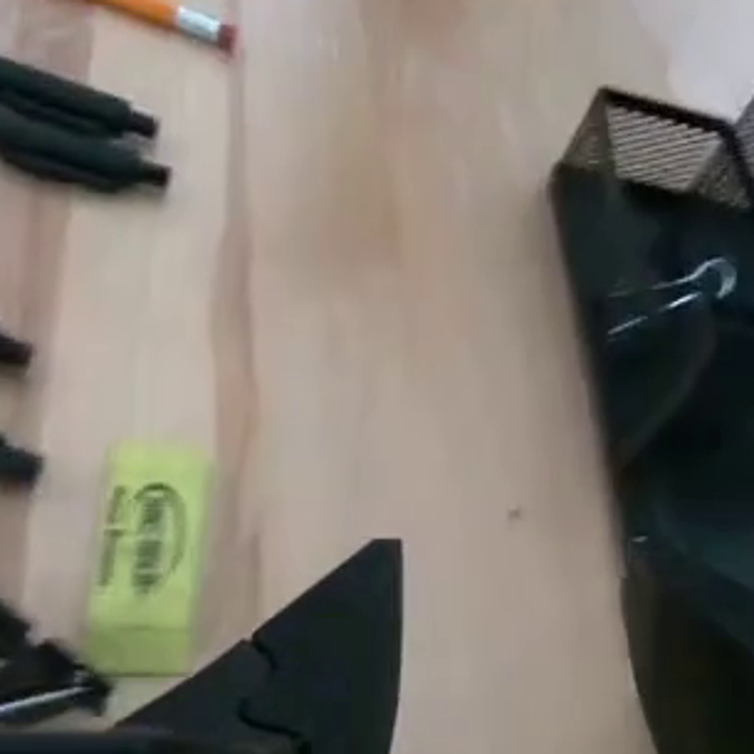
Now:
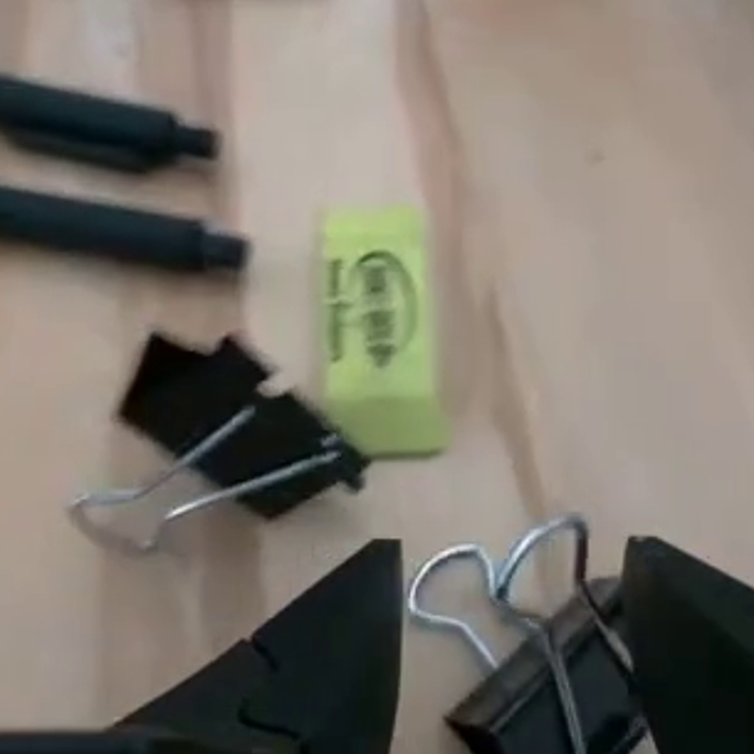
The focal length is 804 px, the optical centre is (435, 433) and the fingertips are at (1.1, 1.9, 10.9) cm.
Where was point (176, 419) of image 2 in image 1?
out of view
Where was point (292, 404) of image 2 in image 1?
[50, 649]
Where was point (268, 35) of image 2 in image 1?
[99, 248]
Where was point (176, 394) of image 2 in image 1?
out of view
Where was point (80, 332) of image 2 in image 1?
out of view
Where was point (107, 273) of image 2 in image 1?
out of view
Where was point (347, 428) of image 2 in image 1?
[100, 657]
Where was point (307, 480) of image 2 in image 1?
[54, 706]
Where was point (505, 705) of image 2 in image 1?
out of view
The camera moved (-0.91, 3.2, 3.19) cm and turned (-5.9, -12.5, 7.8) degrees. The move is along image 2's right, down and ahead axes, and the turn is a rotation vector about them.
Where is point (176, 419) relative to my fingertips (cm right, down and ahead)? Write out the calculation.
Same point in image 1: out of view, so can't triangulate
Estimated depth ~ 11.0 cm
Right of the camera = (x - centre x) * depth / focal length = (176 - 435) * 11.0 / 804 = -3.5 cm
Down from the camera = (y - centre y) * depth / focal length = (419 - 433) * 11.0 / 804 = -0.2 cm
From the fingertips = (right, down, depth) - fingertips = (-3.5, -0.2, 11.0) - (1.1, 1.9, 10.9) = (-4.6, -2.1, 0.1) cm
Between the fingers? no
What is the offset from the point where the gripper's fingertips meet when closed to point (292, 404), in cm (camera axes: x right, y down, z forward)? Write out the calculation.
Same point in image 1: (50, 649)
Lens distortion: small
Without the rotation = (50, 649) rotated by (5.9, 12.5, -7.8) degrees = (278, 584)
Parallax in y = 584 - 404 = 180 px
Pixels from centre = 584 - 433 = 151 px
Depth = (focal length * move down - pixels from centre * move ahead) / parallax = (804 * 3.2 - 151 * 3.19) / 180 = (2572.8 - 481.69) / 180 = 2091.11 / 180 = 11.6 cm
Right of the camera = (x - centre x) * depth / focal length = (292 - 435) * 11.6 / 804 = -2.1 cm
Down from the camera = (y - centre y) * depth / focal length = (404 - 433) * 11.6 / 804 = -0.4 cm
From the fingertips = (right, down, depth) - fingertips = (-2.1, -0.4, 11.6) - (1.1, 1.9, 10.9) = (-3.2, -2.3, 0.7) cm
Between the fingers? no
